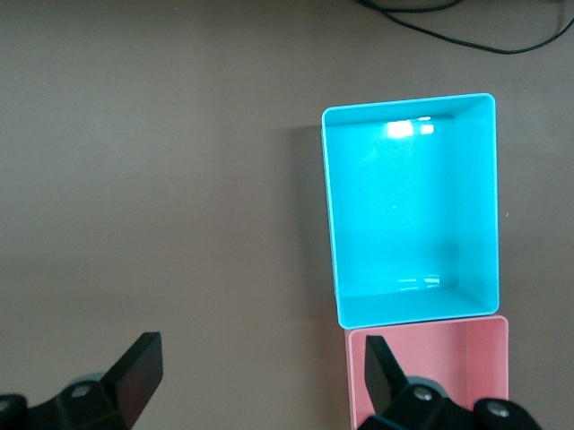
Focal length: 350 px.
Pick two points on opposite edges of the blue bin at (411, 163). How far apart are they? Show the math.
True size ≈ 25.1 cm
Edge pixels: (329, 218), (496, 204)
Apparent size = √((496 − 329)² + (218 − 204)²) = 168 px
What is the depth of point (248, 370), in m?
0.622
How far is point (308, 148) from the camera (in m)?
0.584
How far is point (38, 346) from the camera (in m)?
0.612
